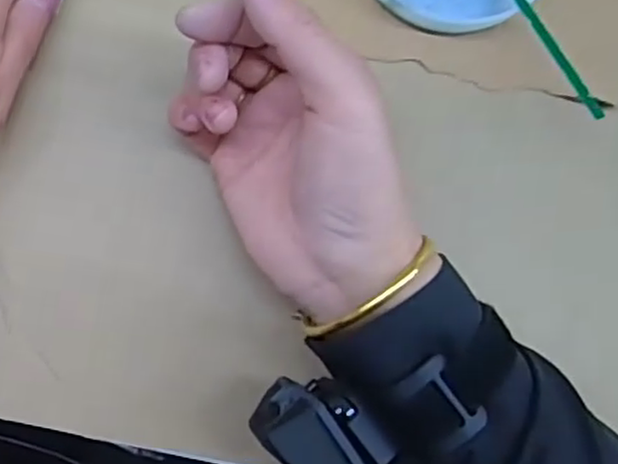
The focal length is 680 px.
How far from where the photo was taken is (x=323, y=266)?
271 mm

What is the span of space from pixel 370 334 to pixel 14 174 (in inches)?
7.30

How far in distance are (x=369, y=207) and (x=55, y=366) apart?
0.171m

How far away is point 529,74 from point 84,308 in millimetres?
250

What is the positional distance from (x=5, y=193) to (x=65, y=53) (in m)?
0.078

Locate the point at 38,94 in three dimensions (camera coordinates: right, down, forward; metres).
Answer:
(-0.136, -0.069, 0.323)

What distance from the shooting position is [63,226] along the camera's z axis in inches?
12.62

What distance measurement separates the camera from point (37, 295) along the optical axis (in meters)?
0.314

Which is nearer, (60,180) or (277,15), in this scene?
(277,15)

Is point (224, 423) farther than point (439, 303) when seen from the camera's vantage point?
Yes

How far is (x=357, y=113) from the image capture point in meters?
0.248

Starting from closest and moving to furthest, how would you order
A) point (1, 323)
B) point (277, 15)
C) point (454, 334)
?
1. point (277, 15)
2. point (454, 334)
3. point (1, 323)

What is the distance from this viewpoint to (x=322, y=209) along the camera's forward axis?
0.261m

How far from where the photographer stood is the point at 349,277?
266mm

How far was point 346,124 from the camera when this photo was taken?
250 mm

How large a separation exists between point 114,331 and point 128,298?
1.7 cm

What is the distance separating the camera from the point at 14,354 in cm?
31.0

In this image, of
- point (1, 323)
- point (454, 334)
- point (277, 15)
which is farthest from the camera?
point (1, 323)

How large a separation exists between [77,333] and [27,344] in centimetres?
2.4

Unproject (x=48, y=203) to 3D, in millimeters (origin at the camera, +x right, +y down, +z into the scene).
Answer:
(-128, -14, 320)

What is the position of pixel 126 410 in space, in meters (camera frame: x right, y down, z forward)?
(-0.087, 0.085, 0.317)

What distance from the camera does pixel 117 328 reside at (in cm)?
32.0

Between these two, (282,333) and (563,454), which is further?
(282,333)
